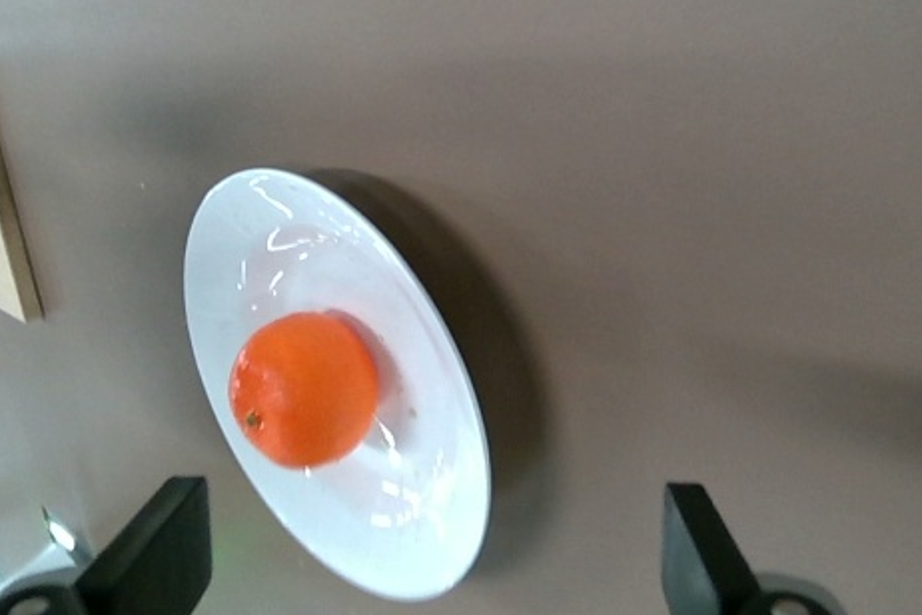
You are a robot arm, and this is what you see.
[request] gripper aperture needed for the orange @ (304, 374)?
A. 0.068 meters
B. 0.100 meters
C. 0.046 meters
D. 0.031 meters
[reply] A
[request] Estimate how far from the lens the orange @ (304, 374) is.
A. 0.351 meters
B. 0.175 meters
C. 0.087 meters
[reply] A
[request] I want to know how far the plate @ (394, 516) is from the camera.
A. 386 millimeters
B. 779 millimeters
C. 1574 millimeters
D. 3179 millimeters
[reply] A
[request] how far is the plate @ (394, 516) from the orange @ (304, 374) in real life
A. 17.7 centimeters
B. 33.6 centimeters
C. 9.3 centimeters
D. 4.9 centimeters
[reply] C
